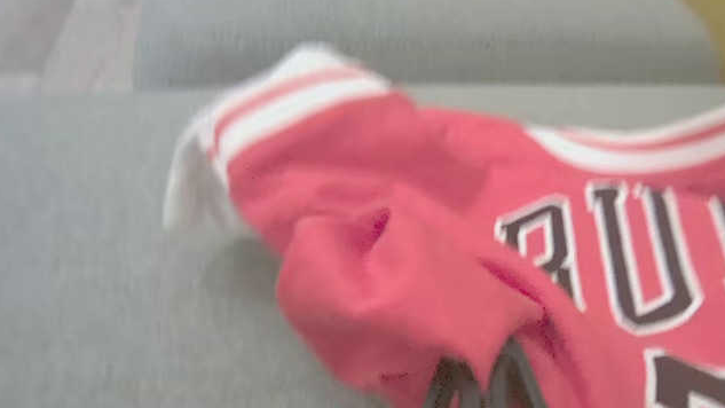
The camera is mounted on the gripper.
Q: depth from camera for pixel (117,40)
Give it in inches.
A: Its depth is about 49.8 in.
Q: Taking 10 in as the threshold, is pixel (472,185) beyond it from the camera?
A: no
Q: What's the depth of pixel (495,211) in this frame? Give it in inches.
A: Close to 7.3 in.
Q: Tell me how far into the scene pixel (615,172) sits, measured from the camera. Give it in inches.
A: The depth is 7.3 in.
Q: What depth would a depth sensor at the camera report for pixel (603,243)? Give it in inches.
A: 6.2 in from the camera.
